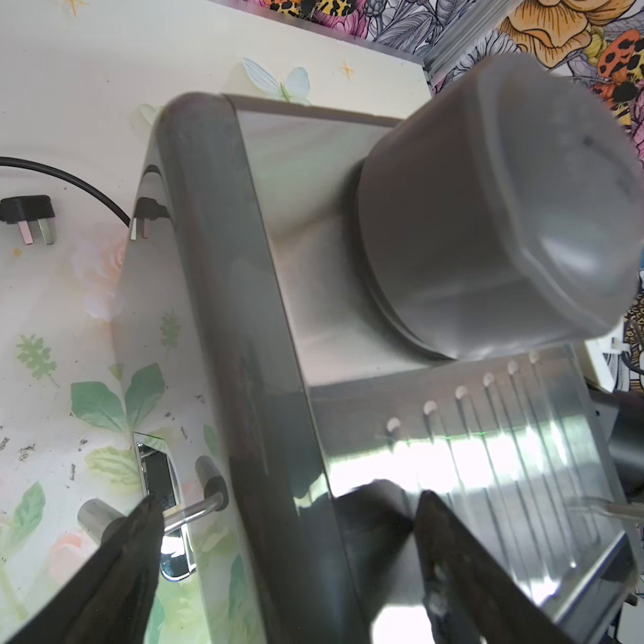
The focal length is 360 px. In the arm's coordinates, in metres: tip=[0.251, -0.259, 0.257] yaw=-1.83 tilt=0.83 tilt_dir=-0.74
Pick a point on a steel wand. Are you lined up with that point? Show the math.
Steel wand: at (175, 519)
Where the gripper would land, going straight down: (293, 516)
Gap right in the picture ≈ -0.020 m
Gap up in the picture ≈ -0.010 m
Picture right, in the arm's axes = (cos(yaw), sin(yaw)) = (cos(-1.83), sin(-1.83)) = (-0.256, -0.967)
Picture up, in the arm's axes = (-sin(yaw), cos(yaw)) = (0.967, -0.256)
Move = gap right · picture right + gap up · picture up = -0.020 · (-0.256, -0.967) + (-0.010) · (0.967, -0.256) = (-0.005, 0.022) m
Goal = tip + move = (0.251, -0.259) + (-0.005, 0.022) = (0.246, -0.237) m
Distance to move = √((-0.005)² + 0.022²) = 0.023 m
Lined up (within 0.02 m)? 0.023 ≥ 0.02, so no
